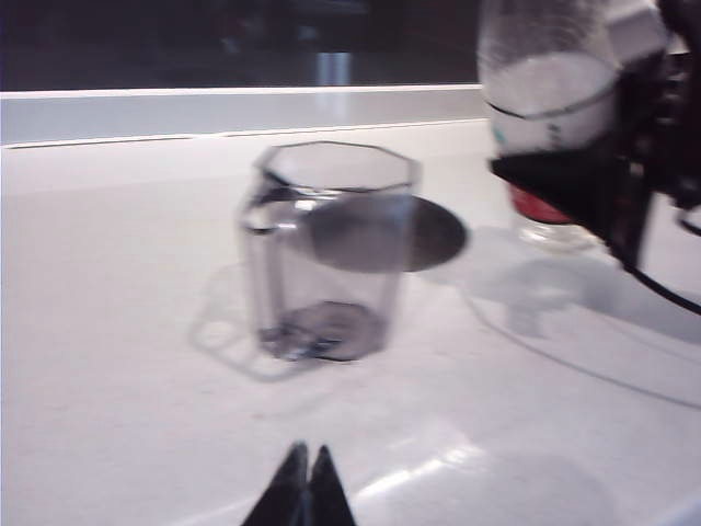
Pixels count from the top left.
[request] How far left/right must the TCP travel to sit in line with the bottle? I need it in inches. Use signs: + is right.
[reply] 4.7
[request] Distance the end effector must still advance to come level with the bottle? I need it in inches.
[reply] 8.3
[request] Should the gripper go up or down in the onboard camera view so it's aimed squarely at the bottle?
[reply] up
